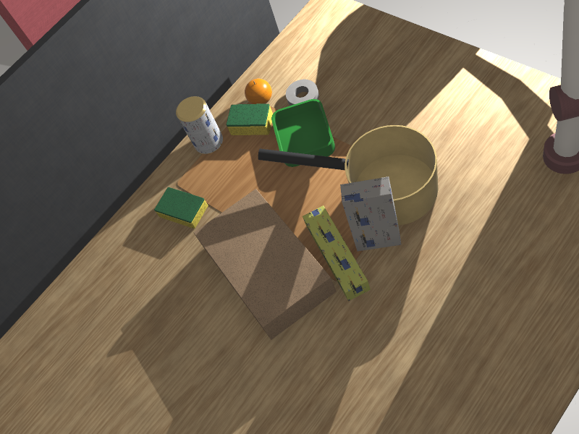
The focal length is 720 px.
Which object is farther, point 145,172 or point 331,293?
point 145,172

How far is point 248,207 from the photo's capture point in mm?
1399

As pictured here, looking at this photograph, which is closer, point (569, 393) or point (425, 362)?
point (569, 393)

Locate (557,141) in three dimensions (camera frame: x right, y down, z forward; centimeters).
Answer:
(48.6, -13.7, 131.2)

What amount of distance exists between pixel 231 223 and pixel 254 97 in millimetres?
327

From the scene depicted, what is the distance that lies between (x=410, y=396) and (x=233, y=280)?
374 millimetres

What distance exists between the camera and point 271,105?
1.603 metres

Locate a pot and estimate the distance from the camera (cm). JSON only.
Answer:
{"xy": [381, 160], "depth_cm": 145.6}

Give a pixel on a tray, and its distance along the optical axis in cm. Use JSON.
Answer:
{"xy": [303, 129], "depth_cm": 154.1}

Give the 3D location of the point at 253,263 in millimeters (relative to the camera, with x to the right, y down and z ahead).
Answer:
(-66, 86, 1333)

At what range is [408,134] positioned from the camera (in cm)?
138.7

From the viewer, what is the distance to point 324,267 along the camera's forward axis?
1.367 meters

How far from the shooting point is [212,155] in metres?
1.565

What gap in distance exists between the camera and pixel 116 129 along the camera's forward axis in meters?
1.755

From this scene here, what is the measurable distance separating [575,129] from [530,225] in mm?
187

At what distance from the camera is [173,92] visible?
6.077ft

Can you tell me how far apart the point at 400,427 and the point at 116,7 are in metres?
1.059

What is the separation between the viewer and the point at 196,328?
4.476 feet

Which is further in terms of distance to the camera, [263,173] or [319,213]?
[263,173]
